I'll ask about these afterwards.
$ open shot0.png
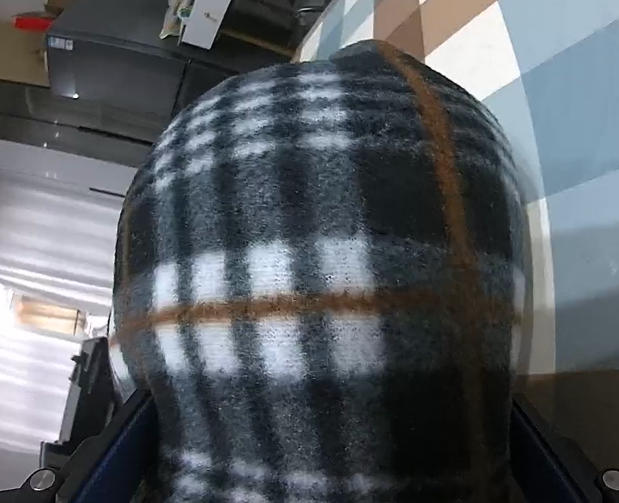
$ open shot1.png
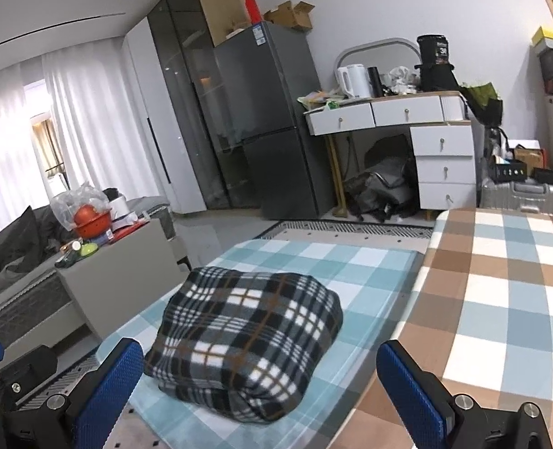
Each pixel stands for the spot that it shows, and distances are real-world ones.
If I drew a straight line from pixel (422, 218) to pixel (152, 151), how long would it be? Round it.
~240 centimeters
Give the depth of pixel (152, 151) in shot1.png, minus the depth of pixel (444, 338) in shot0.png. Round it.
247 centimeters
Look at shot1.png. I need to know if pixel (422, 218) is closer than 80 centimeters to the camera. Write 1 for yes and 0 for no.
0
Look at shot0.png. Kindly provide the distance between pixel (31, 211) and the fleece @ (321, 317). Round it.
~315 centimeters
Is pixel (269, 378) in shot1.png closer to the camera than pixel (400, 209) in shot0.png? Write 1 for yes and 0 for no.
0
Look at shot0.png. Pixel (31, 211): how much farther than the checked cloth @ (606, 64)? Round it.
~231 centimeters
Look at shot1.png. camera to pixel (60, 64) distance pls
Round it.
~177 centimeters
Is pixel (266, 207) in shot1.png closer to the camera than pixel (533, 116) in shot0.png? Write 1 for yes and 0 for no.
0
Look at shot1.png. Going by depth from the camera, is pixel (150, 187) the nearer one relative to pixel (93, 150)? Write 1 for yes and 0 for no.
0
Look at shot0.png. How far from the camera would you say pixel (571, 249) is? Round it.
~10 centimeters
